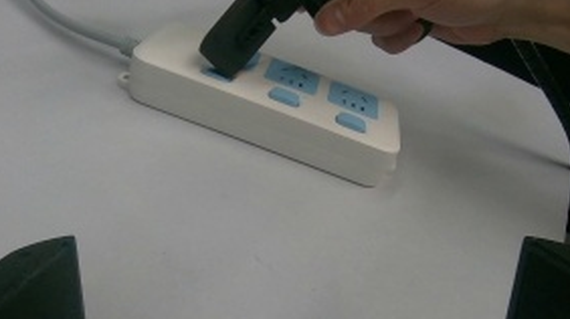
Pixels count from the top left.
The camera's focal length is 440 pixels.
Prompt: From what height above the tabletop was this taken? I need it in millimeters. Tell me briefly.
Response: The camera is at 146 millimeters.

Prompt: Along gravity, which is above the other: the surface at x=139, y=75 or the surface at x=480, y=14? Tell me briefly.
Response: The surface at x=480, y=14 is higher.

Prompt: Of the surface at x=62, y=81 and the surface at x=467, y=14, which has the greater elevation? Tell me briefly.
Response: It's the surface at x=467, y=14.

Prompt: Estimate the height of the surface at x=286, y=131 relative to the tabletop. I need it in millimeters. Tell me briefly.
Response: It's 18 millimeters up.

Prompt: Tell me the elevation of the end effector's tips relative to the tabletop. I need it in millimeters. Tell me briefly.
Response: The tips are 69 millimeters up.

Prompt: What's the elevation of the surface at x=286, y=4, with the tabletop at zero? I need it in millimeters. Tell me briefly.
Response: It's 75 millimeters up.

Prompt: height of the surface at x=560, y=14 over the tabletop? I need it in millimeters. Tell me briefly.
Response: It's 108 millimeters up.

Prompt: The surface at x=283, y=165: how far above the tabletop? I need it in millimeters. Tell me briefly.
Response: Its height is 0 millimeters.

